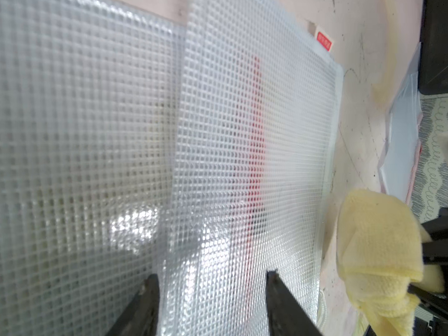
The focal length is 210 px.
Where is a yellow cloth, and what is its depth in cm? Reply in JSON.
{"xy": [378, 236], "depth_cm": 14.7}
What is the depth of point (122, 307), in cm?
8.8
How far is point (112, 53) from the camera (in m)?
0.08
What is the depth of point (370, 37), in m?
0.24
